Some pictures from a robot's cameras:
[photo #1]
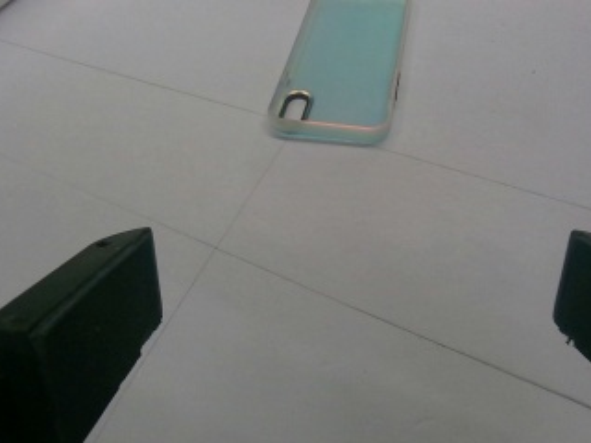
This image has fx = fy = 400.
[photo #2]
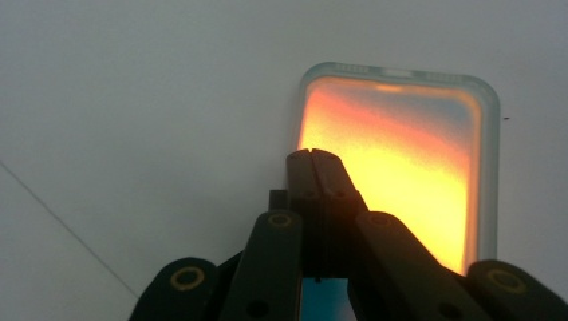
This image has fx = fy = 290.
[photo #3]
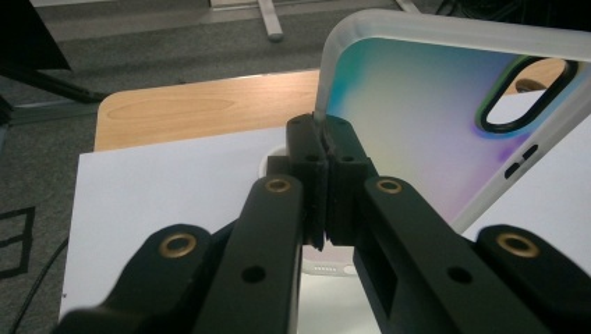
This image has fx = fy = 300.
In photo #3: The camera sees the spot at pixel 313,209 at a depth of 3.5 inches.
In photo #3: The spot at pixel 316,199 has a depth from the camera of 3.5 inches.
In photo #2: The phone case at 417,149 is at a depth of 4.6 inches.
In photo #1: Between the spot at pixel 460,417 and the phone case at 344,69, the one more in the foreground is the spot at pixel 460,417.
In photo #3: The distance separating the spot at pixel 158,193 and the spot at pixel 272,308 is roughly 9.6 inches.
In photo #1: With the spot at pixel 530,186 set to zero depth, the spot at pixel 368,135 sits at 1.4 inches.
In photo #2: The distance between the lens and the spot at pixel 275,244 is 2.4 inches.
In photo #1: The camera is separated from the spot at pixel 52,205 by 10.0 inches.
